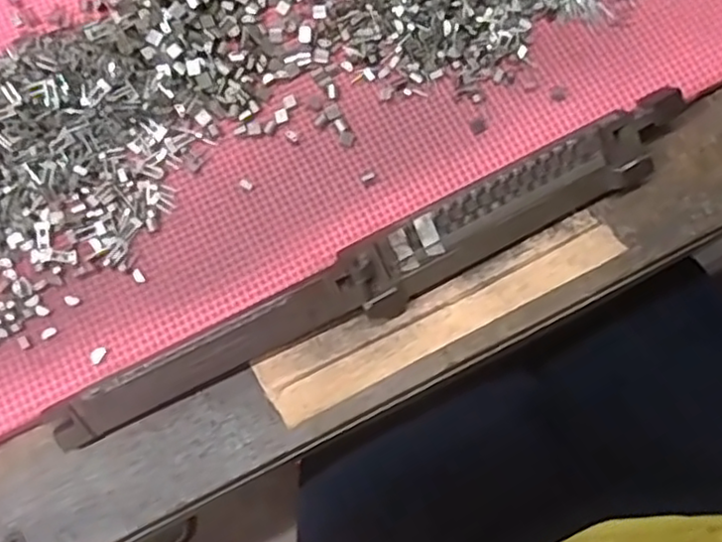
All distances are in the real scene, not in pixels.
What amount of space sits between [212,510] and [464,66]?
800 mm

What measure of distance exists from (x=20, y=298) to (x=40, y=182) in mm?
54

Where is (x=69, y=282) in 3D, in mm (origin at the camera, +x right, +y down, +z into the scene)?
(-130, 5, 302)

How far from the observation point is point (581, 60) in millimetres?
325

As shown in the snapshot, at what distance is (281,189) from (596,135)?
146 millimetres

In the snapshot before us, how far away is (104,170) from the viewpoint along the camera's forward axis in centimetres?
31.3

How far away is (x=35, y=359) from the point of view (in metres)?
0.295

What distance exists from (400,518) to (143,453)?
0.209 metres

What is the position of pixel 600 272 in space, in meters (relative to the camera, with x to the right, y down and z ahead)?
(0.112, 0.001, 0.310)

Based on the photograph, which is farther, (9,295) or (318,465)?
(318,465)

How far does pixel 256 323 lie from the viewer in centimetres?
28.8

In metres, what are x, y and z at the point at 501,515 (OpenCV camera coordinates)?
(0.094, 0.163, 0.445)

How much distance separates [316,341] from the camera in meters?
0.309

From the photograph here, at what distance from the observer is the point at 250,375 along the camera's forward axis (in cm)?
30.6

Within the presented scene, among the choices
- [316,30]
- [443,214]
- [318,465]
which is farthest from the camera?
[318,465]

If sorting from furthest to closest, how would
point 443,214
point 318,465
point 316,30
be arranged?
point 318,465 → point 316,30 → point 443,214

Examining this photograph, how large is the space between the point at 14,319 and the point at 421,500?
280 mm

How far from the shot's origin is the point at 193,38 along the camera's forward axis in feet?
1.064

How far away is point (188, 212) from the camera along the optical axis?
312 millimetres

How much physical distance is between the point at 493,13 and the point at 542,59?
33 mm

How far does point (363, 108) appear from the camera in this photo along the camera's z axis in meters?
0.321

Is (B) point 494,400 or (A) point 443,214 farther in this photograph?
(B) point 494,400
